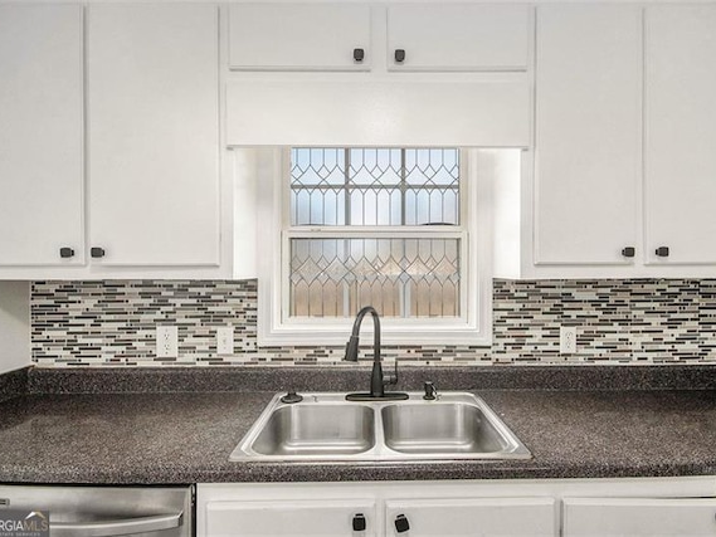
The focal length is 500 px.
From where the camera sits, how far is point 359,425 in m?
1.81

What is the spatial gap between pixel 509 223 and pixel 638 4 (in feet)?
2.76

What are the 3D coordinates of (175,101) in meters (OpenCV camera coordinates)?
(-0.60, -0.55, 1.65)

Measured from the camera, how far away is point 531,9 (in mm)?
1647

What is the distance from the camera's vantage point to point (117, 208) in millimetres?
1657

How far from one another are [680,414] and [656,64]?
1.17 m

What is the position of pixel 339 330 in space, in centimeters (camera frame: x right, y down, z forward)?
(-7, 25, 199)

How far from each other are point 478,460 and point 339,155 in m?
1.32

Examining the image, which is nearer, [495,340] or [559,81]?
[559,81]

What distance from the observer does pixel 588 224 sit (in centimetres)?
164

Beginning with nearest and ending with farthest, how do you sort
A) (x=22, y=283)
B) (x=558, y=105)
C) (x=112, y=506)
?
(x=112, y=506) < (x=558, y=105) < (x=22, y=283)

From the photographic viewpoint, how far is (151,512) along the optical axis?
128 cm

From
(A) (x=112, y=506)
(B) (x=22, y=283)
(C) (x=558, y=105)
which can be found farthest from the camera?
(B) (x=22, y=283)

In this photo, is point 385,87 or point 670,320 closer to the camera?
point 385,87

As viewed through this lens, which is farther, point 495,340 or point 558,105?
point 495,340

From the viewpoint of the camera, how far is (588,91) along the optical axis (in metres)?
1.64

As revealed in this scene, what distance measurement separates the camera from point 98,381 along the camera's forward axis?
1967 mm

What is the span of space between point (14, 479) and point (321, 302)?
114 centimetres

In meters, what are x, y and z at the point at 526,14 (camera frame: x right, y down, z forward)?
(0.56, -0.85, 1.64)

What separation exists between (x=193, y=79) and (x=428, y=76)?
0.78m

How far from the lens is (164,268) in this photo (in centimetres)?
167

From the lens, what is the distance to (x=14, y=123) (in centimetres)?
167

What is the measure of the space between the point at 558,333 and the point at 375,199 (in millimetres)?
923
